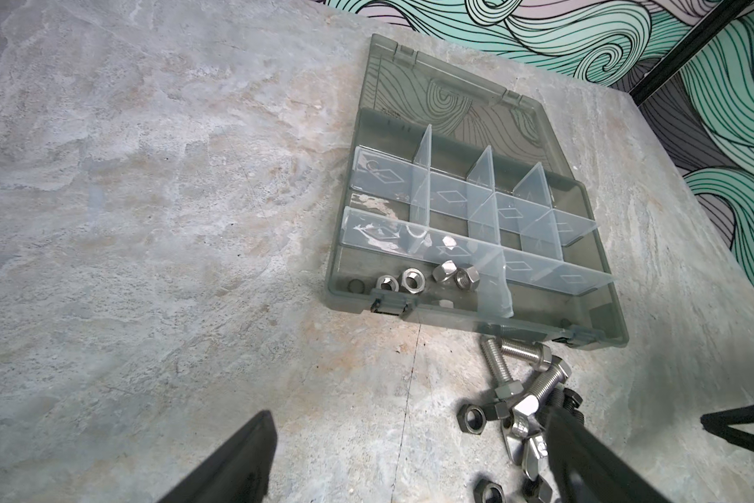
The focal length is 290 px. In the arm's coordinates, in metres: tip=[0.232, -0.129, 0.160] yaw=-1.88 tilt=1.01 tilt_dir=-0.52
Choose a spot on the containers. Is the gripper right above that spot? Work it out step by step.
Containers: pixel (452, 196)
Going straight down, the gripper lands at: (341, 428)
Error right in the image ~ 0.090 m
Error up in the image ~ 0.200 m
Image right, in the arm's axes = (cos(yaw), sin(yaw)) = (cos(-1.88), sin(-1.88)) = (-0.304, -0.953)
Image up, in the arm's axes = (-sin(yaw), cos(yaw)) = (0.953, -0.304)
Move = error right * image right + error up * image up = 0.090 * (-0.304, -0.953) + 0.200 * (0.953, -0.304) = (0.163, -0.147) m
New position = tip + move = (0.232, -0.129) + (0.163, -0.147) = (0.395, -0.276) m
Distance to move = sqrt(0.163**2 + (-0.147)**2) = 0.219 m
Lined up (within 0.02 m)? 0.219 >= 0.02, so no
